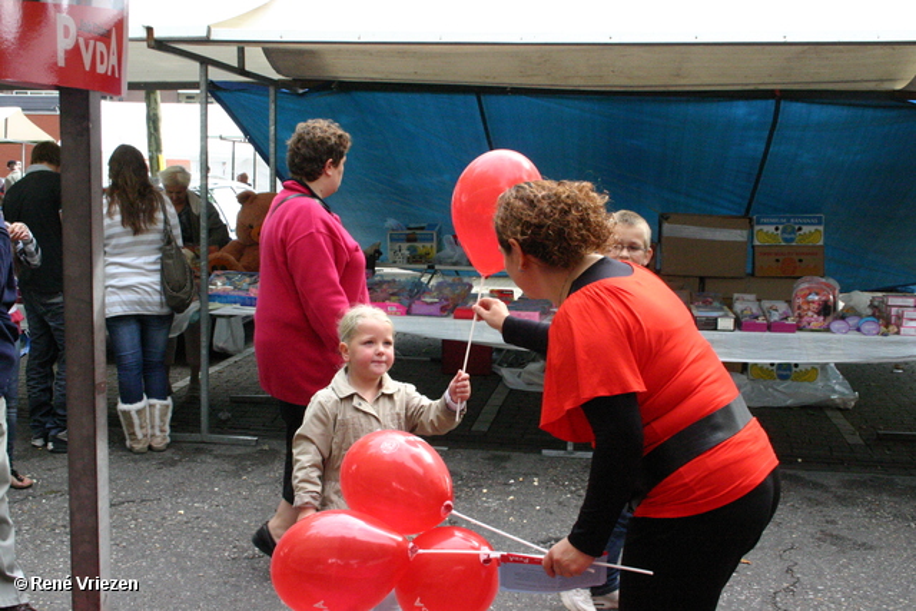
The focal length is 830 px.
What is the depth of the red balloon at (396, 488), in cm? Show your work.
Opposite edges: (340, 482), (452, 483)
Physical span ~ 27.9 cm
Span in the image = sqrt((452 - 340)**2 + (483 - 482)**2) = 112 px
Distance = focal length * physical span / span in the image = 830 * 27.9 / 112 = 206.8 cm
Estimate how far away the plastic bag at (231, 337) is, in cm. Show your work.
Opposite edges: (230, 316), (230, 355)
Physical span ~ 37.0 cm
Span in the image = 355 - 316 = 39 px
Distance = focal length * physical span / span in the image = 830 * 37.0 / 39 = 787.4 cm
